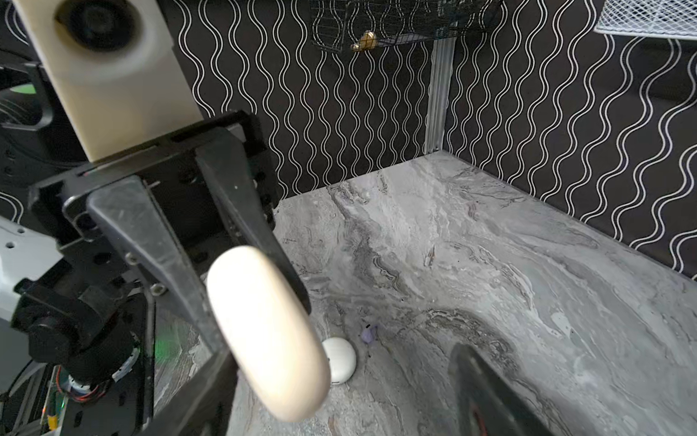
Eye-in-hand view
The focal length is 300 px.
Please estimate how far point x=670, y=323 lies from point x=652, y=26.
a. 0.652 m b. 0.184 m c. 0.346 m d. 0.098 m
c.
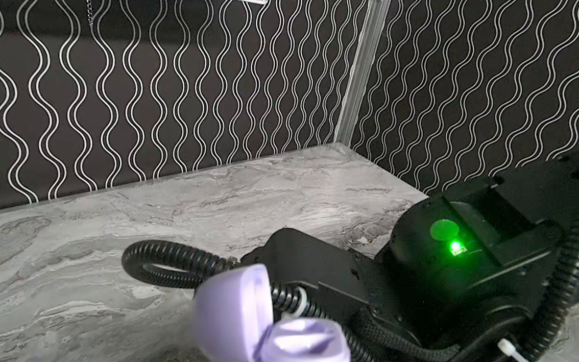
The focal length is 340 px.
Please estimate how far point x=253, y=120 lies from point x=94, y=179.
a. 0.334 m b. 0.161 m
a.
